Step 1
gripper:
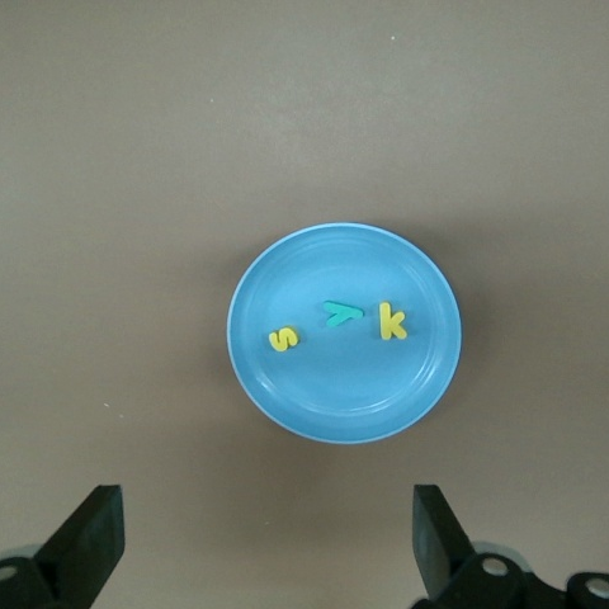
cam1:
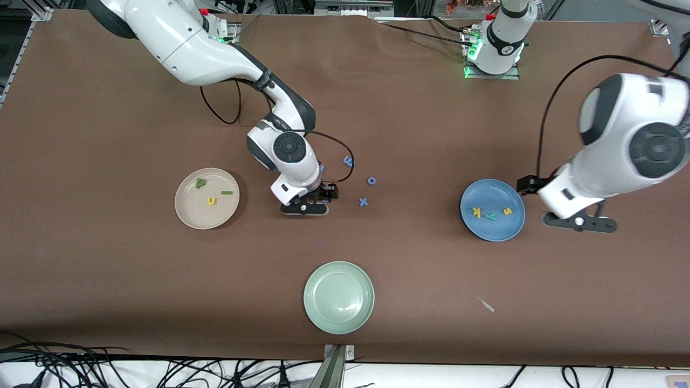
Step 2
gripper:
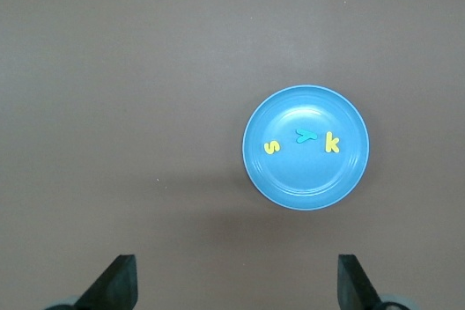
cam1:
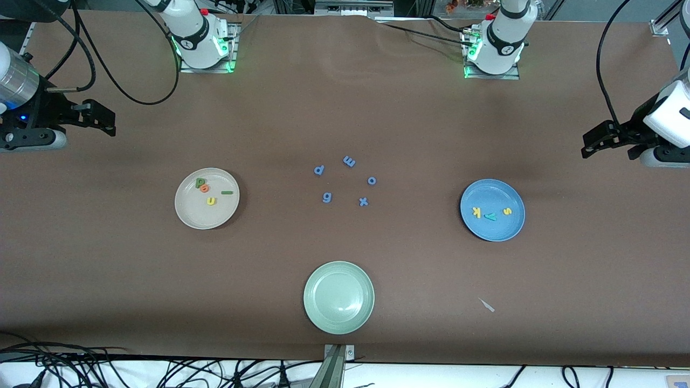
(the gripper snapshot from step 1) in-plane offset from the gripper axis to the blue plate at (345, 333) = 4.9 cm right and 1.8 cm up
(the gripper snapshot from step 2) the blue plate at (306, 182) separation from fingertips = 39.9 cm
